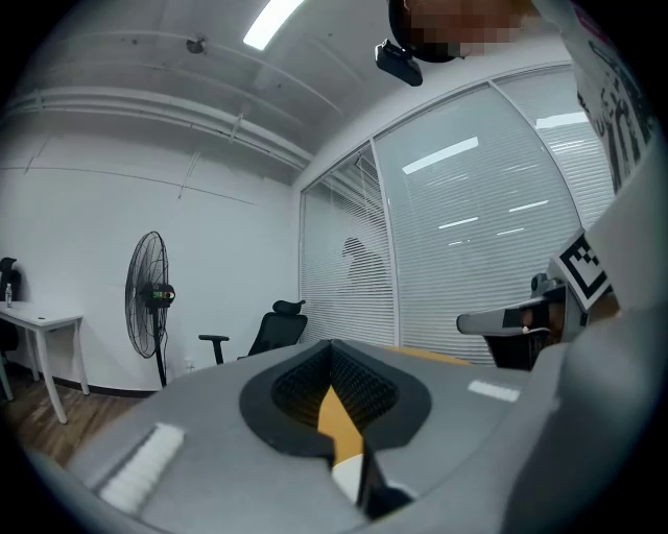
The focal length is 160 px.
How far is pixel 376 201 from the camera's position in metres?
1.126

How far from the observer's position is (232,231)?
1516mm

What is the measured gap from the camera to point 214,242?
4.525 feet

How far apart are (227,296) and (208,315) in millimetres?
257

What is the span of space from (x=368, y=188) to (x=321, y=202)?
611mm

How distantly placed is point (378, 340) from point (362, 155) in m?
1.533

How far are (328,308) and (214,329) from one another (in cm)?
111.9

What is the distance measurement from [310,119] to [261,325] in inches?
110.24

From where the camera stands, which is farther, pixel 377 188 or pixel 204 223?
pixel 204 223

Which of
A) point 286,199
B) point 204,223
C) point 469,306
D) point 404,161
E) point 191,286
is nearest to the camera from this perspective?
point 469,306

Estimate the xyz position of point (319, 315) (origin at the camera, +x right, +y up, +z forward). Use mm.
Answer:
(-93, -487, 1451)

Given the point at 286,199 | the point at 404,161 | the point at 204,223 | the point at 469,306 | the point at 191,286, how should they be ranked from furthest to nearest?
the point at 286,199
the point at 204,223
the point at 191,286
the point at 404,161
the point at 469,306

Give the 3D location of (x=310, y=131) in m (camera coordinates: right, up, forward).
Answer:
(-0.282, 1.952, 1.911)

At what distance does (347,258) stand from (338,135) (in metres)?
1.439

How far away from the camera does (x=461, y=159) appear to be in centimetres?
67.4

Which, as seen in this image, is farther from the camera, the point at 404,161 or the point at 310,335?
the point at 310,335

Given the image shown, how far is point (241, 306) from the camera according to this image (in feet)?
4.795

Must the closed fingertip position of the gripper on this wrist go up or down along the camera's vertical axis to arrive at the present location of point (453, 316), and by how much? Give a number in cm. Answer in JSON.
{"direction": "down", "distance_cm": 22.2}

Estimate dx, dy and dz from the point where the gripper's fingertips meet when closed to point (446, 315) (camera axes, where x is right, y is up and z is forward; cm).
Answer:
(61.4, -22.2, 60.0)

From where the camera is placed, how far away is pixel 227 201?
1509 millimetres

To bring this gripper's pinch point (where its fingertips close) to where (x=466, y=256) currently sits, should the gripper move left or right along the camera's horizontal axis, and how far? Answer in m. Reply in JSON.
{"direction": "right", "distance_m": 0.700}

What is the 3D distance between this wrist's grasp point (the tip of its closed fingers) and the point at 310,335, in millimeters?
1574

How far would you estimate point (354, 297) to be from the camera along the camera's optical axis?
46.43 inches

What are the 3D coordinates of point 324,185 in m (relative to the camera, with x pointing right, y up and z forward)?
(-0.063, 0.886, 1.653)

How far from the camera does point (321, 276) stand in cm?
149.1

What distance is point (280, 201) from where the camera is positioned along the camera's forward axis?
1.975m

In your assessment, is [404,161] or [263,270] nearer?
[404,161]
